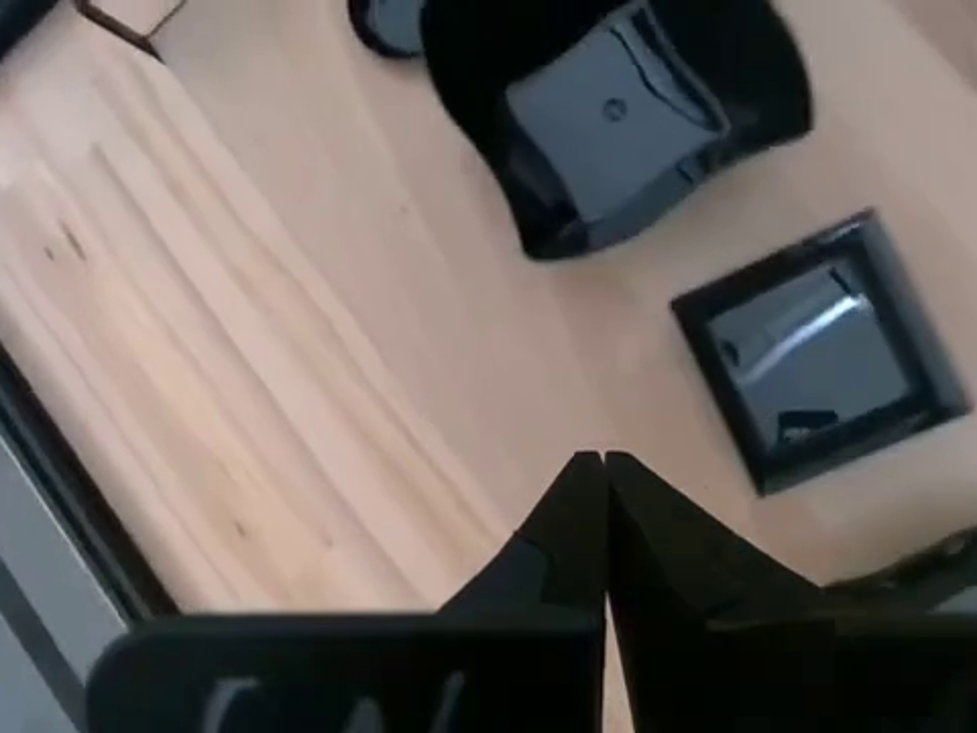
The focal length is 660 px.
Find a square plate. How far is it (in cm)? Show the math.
Pixel: (811, 334)
Edge pixels: (718, 403), (922, 309)
Size in the image = √((922 - 718)² + (403 - 309)²) = 225 px
Actual size ≈ 6.0 cm
Depth = focal length · actual size / size in the image = 660 · 6.0 / 225 = 17.6 cm
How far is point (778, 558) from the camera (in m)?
0.200
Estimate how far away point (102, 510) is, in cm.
40.9
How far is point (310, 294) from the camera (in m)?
0.391
